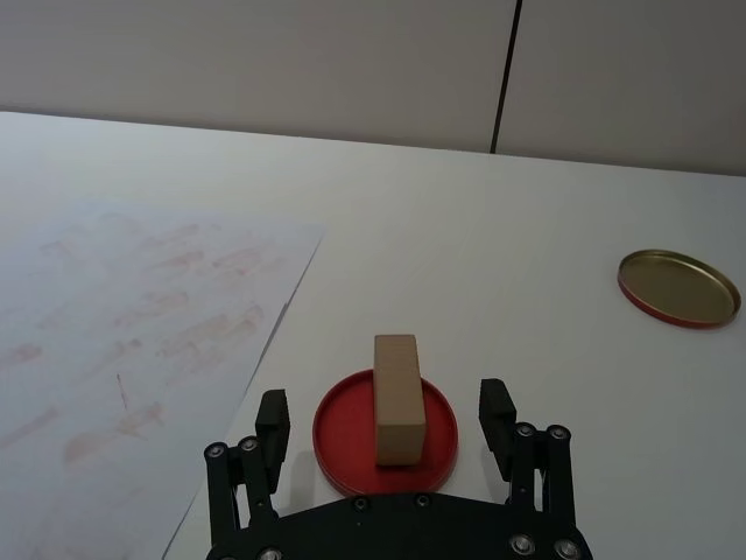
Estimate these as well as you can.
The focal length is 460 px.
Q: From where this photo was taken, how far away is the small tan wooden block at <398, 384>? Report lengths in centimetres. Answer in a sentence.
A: The range from the camera to the small tan wooden block at <398, 384> is 18.2 centimetres.
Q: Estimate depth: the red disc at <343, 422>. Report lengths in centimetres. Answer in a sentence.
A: The camera sees the red disc at <343, 422> at a depth of 20.7 centimetres.
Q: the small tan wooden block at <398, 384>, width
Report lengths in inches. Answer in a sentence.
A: In reality, the small tan wooden block at <398, 384> is 0.7 inches wide.
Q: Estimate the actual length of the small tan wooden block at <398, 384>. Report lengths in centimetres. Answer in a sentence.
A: Measured end to end, the small tan wooden block at <398, 384> is approximately 5.3 centimetres.
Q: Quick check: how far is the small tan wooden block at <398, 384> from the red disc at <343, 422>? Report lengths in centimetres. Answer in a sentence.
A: The small tan wooden block at <398, 384> and the red disc at <343, 422> sit about 4.1 centimetres from each other.
